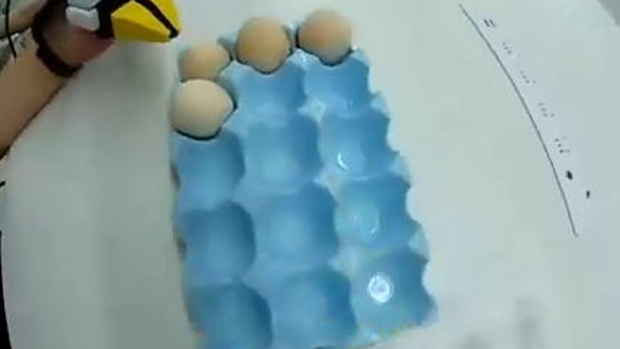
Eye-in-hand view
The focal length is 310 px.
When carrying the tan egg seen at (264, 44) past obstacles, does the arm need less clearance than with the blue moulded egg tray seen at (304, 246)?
yes
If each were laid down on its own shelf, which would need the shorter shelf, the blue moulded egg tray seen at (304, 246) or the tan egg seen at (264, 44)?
the tan egg
